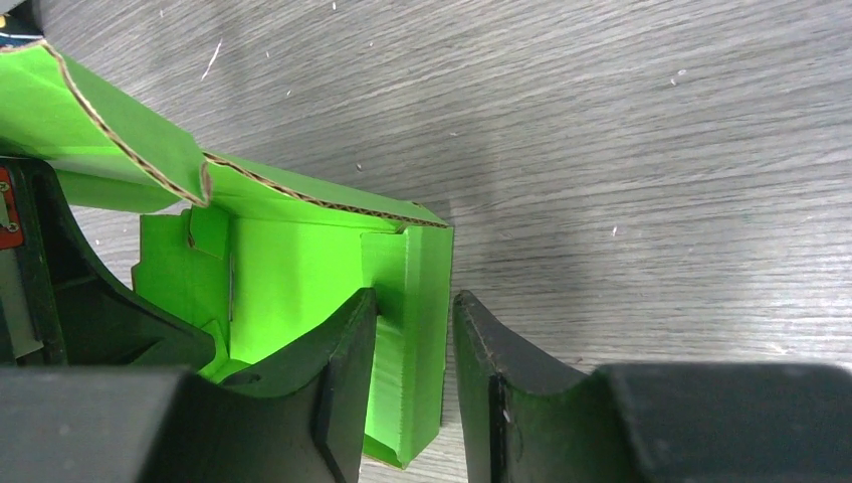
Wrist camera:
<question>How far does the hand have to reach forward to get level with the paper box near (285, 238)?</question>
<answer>5.0 centimeters.</answer>
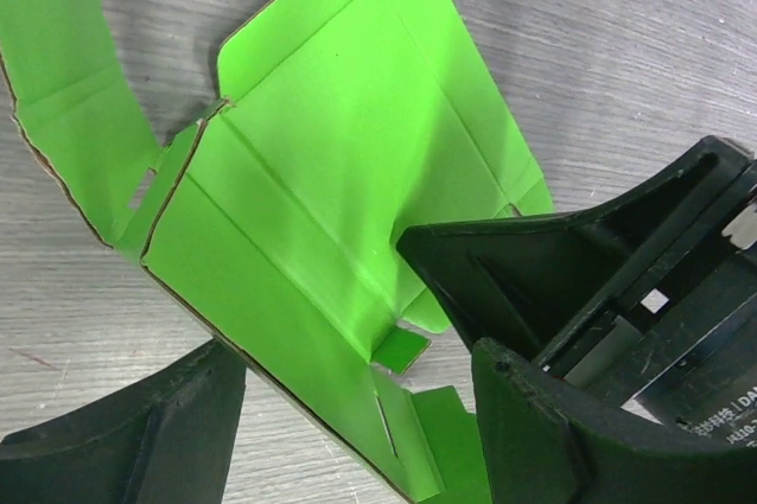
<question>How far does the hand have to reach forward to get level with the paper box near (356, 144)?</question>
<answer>9.2 centimeters.</answer>
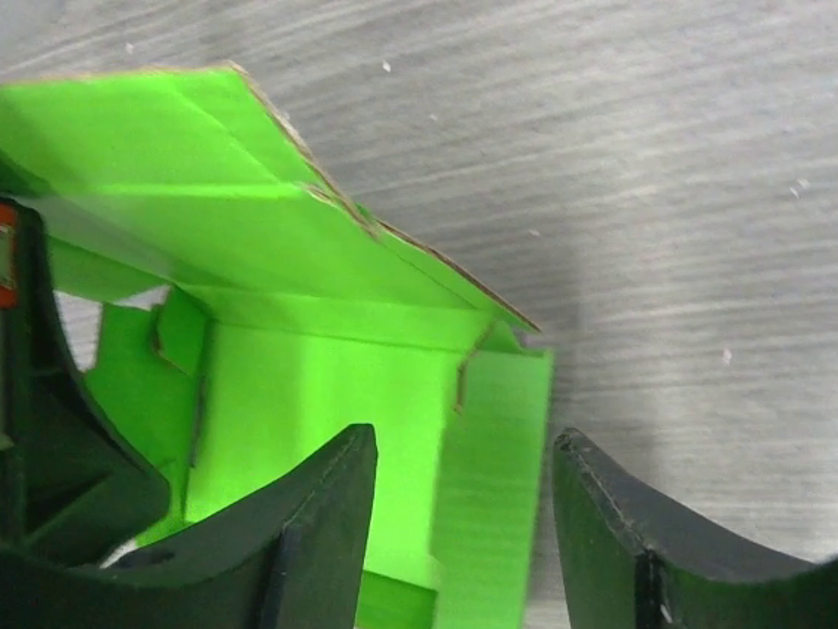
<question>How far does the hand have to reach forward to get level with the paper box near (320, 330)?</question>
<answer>6.7 centimeters.</answer>
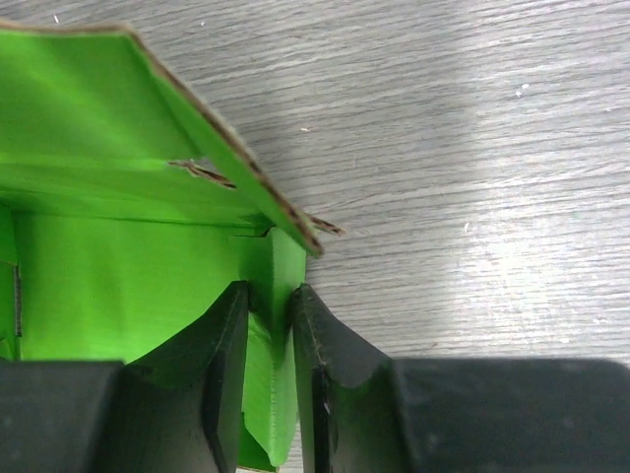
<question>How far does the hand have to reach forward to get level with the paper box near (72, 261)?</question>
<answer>2.1 centimeters.</answer>
